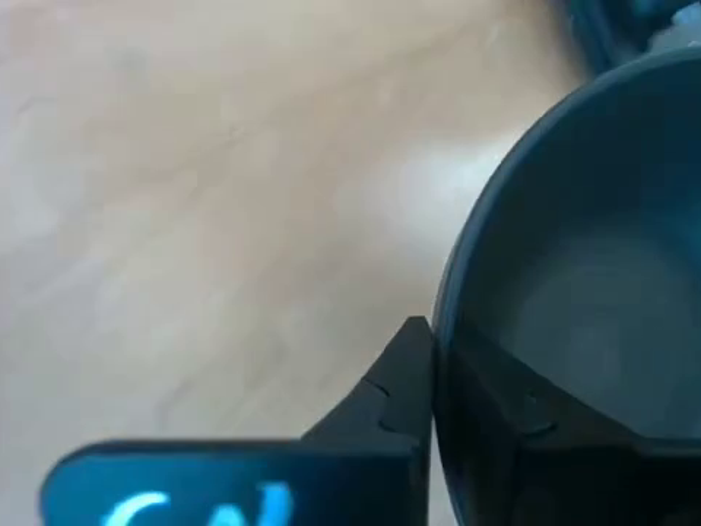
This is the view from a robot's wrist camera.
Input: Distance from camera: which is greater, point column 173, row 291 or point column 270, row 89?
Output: Point column 270, row 89 is farther.
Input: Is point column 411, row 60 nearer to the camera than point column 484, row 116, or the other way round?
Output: Point column 411, row 60 is closer.
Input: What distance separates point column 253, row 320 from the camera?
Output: Estimated at 162 mm.
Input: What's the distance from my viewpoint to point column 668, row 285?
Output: Around 135 mm.
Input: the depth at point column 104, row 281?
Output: Its depth is about 135 mm.
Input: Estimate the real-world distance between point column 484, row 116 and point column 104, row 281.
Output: Straight line: 208 mm.
